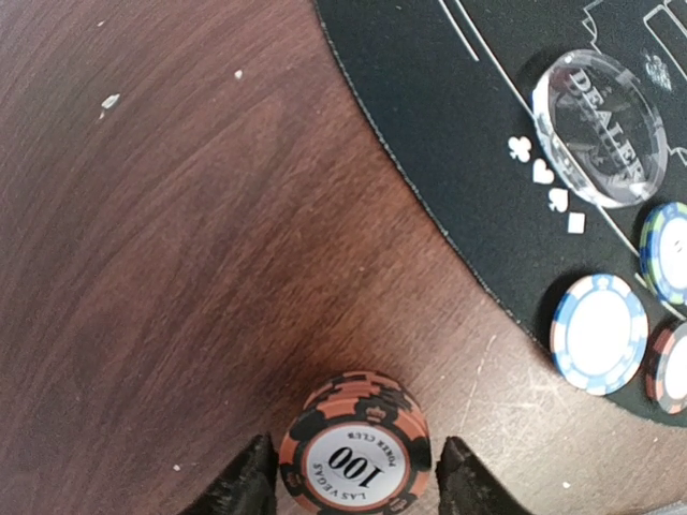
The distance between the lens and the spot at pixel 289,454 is 8.2 centimetres.
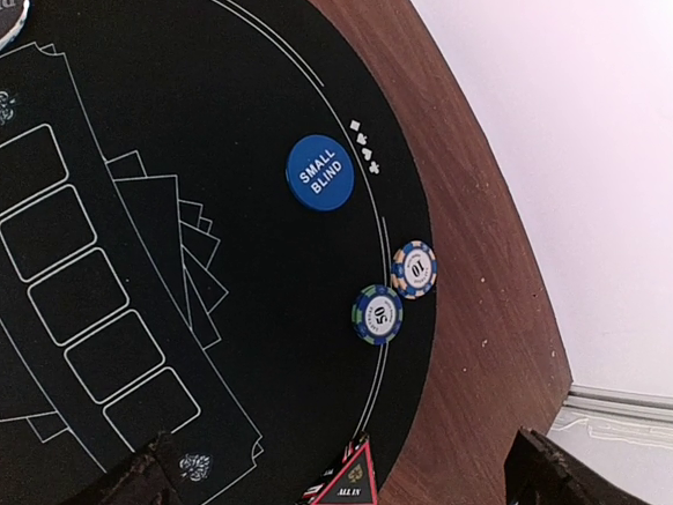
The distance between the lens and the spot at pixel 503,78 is 31.3 centimetres.
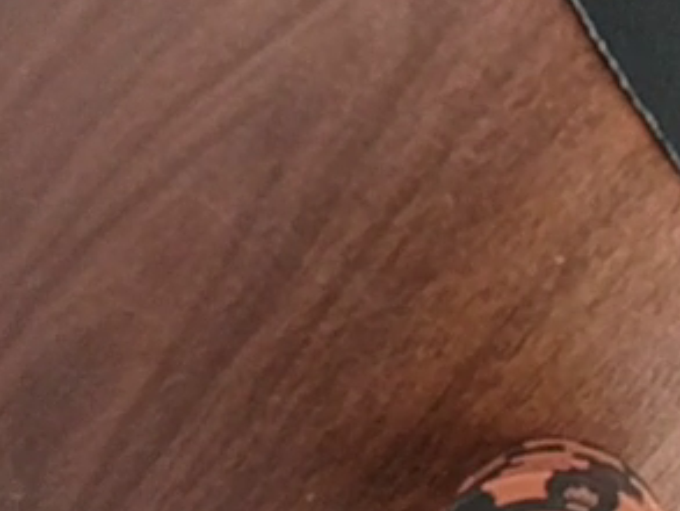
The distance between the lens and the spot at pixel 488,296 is 13.5 centimetres.
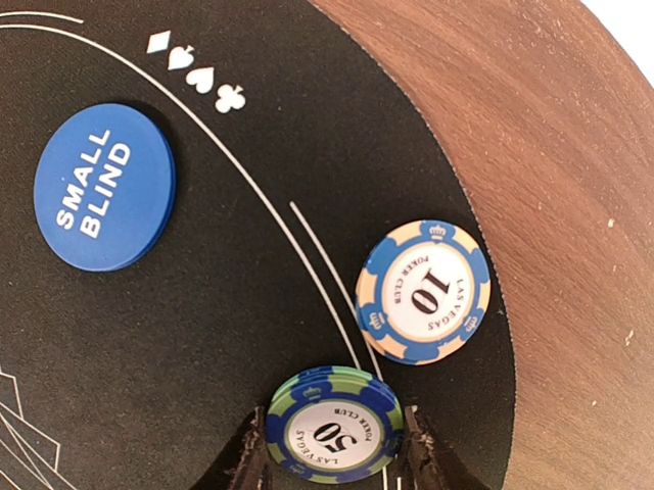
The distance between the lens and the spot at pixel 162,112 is 8.7 centimetres.
